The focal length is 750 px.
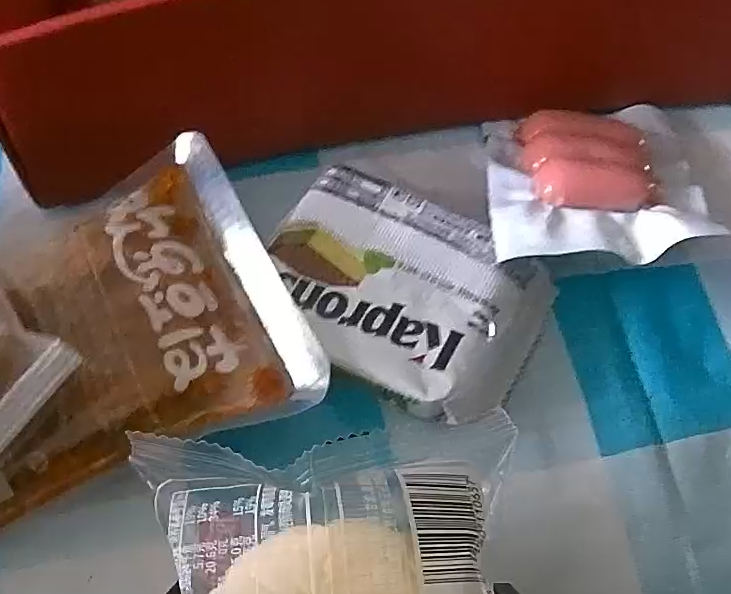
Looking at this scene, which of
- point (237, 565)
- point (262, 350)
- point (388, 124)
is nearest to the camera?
point (237, 565)

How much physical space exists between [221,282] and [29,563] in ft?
0.289

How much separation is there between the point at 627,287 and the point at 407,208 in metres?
0.071

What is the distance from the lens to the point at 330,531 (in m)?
0.125

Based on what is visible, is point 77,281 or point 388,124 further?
point 388,124

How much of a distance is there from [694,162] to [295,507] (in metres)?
0.196

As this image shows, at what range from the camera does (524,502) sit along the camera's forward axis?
18.2 centimetres

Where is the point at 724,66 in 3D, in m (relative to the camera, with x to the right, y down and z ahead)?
(0.131, -0.090, 0.246)

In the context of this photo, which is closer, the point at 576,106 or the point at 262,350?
the point at 262,350

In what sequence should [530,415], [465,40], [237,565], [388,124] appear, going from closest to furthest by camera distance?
[237,565] → [530,415] → [465,40] → [388,124]

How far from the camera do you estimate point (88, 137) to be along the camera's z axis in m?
0.208

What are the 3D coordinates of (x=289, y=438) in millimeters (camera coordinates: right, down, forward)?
(-20, 36, 189)

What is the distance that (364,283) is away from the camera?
19.4cm

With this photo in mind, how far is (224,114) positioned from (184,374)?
0.286 ft

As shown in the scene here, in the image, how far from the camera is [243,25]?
7.57 inches

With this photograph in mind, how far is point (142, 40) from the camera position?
0.611 feet

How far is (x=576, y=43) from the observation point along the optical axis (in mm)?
225

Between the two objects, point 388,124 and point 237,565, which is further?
point 388,124

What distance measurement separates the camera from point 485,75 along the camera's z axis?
230 mm

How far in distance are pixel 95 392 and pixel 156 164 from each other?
0.080 m

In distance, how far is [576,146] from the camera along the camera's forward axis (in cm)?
21.9

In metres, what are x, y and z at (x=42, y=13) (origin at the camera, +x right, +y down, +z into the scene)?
(-0.119, -0.111, 0.249)
